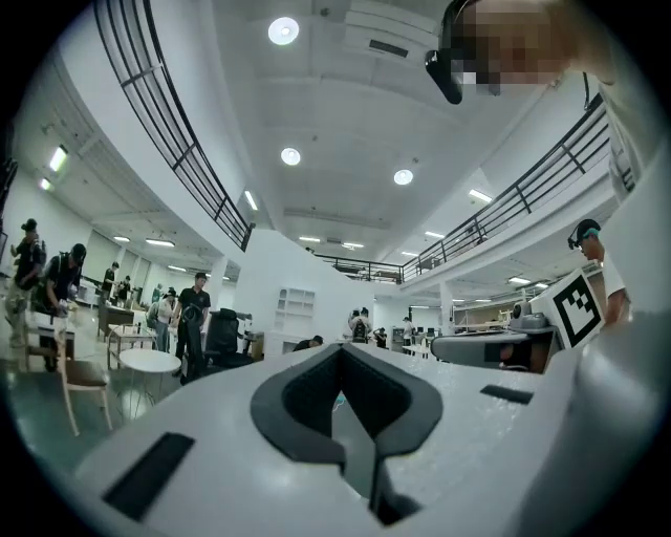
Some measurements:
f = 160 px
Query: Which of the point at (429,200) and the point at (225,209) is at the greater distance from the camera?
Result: the point at (429,200)
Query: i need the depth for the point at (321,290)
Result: 4.32 m
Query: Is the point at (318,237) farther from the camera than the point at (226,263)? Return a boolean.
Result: true
